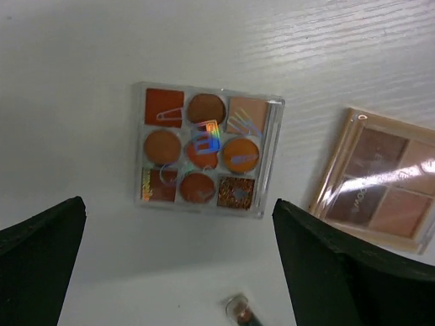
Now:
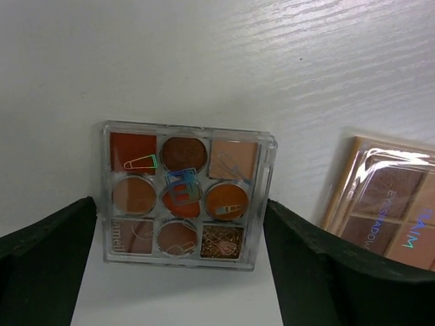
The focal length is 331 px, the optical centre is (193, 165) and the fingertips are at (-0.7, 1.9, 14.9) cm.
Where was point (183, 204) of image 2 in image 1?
[203, 156]
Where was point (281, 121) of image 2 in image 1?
[289, 86]
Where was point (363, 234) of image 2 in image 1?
[353, 193]
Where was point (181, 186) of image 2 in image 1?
[203, 139]
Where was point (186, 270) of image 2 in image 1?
[202, 217]
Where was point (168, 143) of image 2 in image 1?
[194, 99]
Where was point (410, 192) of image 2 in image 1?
[395, 158]
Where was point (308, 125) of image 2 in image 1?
[310, 94]
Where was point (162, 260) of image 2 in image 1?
[183, 208]
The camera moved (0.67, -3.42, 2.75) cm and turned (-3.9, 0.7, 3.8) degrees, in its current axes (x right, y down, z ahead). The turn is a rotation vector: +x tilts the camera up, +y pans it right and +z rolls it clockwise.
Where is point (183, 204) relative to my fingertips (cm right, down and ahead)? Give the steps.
In image 1: (203, 156)
Lens distortion: small
Corrected for the turn = (203, 156) rotated by (3.9, -0.7, -3.8) degrees = (198, 133)
Disparity in y = 133 − 204 = -71 px
Pixels from centre = 133 − 165 = -32 px
Depth = (focal length × move down − pixels from centre × move ahead) / disparity = (331 × (-3.42) − (-32) × 2.75) / (-71) = (-1132.02 − (-88)) / (-71) = -1044.02 / (-71) = 14.7 cm
Right of the camera = (x − centre x) × depth / focal length = (183 − 193) × 14.7 / 331 = -0.4 cm
Down from the camera = (y − centre y) × depth / focal length = (204 − 165) × 14.7 / 331 = 1.7 cm
Offset = (right, down, depth) − fingertips = (-0.4, 1.7, 14.7) − (-0.7, 1.9, 14.9) = (0.3, -0.2, -0.2) cm
Between the fingers? yes
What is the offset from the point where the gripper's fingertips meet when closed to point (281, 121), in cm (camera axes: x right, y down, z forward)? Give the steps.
In image 1: (289, 86)
Lens distortion: small
Corrected for the turn = (289, 86) rotated by (3.9, -0.7, -3.8) degrees = (280, 56)
Disparity in y = 56 − 121 = -65 px
Pixels from centre = 56 − 165 = -109 px
Depth = (focal length × move down − pixels from centre × move ahead) / disparity = (331 × (-3.42) − (-109) × 2.75) / (-65) = (-1132.02 − (-299.75)) / (-65) = -832.27 / (-65) = 12.8 cm
Right of the camera = (x − centre x) × depth / focal length = (281 − 193) × 12.8 / 331 = 3.4 cm
Down from the camera = (y − centre y) × depth / focal length = (121 − 165) × 12.8 / 331 = -1.7 cm
Offset = (right, down, depth) − fingertips = (3.4, -1.7, 12.8) − (-0.7, 1.9, 14.9) = (4.1, -3.6, -2.1) cm
Between the fingers? no
